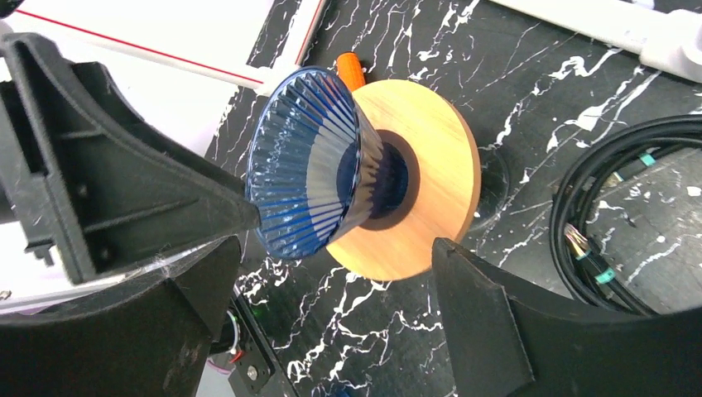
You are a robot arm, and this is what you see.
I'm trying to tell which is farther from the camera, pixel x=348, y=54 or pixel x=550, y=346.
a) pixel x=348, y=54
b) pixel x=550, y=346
a)
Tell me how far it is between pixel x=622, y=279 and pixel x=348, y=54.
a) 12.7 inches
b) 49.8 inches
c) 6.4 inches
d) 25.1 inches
a)
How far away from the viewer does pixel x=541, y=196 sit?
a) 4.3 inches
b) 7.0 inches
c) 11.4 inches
c)
